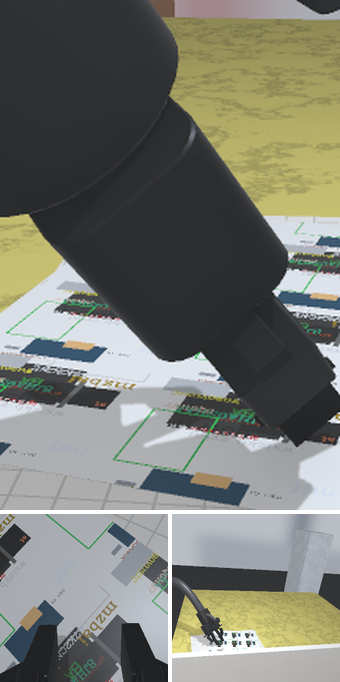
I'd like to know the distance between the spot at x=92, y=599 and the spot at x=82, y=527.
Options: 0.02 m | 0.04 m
0.04 m

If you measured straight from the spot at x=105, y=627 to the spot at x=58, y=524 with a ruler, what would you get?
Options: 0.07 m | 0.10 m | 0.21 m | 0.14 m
0.07 m

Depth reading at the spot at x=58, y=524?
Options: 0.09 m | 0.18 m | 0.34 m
0.18 m

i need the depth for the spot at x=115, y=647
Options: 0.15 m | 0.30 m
0.15 m

